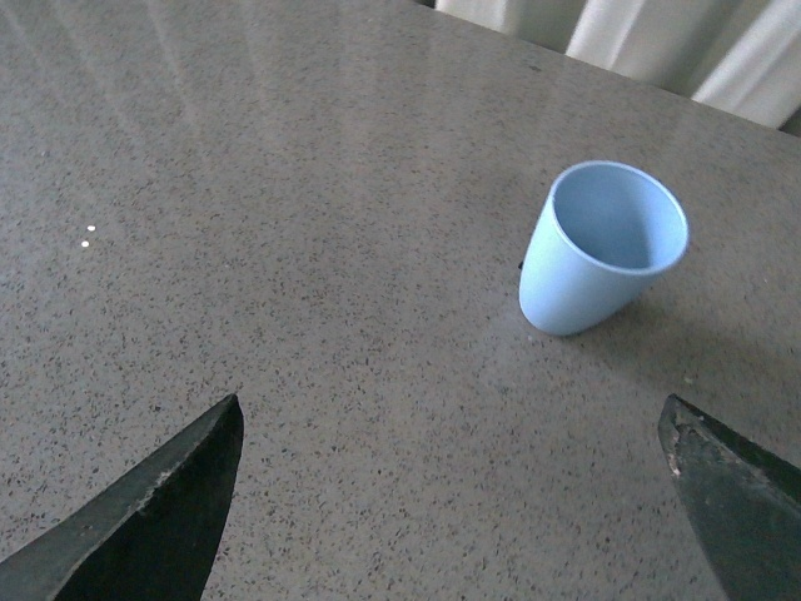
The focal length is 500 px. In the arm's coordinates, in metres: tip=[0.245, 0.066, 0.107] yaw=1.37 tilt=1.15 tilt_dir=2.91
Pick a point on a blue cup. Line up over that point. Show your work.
Blue cup: at (613, 231)
Going straight down, the gripper lands at: (377, 567)
Offset right in the picture ≈ 0.140 m
Offset up in the picture ≈ 0.188 m
Picture right, in the arm's axes = (cos(yaw), sin(yaw)) = (cos(1.37), sin(1.37)) = (0.199, 0.980)
Picture up, in the arm's axes = (-sin(yaw), cos(yaw)) = (-0.980, 0.199)
Move = offset right * picture right + offset up * picture up = 0.140 * (0.199, 0.980) + 0.188 * (-0.980, 0.199) = (-0.156, 0.175) m
New position = tip + move = (0.245, 0.066) + (-0.156, 0.175) = (0.089, 0.241) m
Length of the move = sqrt((-0.156)^2 + 0.175^2) = 0.234 m
Lined up already (within 0.02 m)? 0.234 >= 0.02, so no
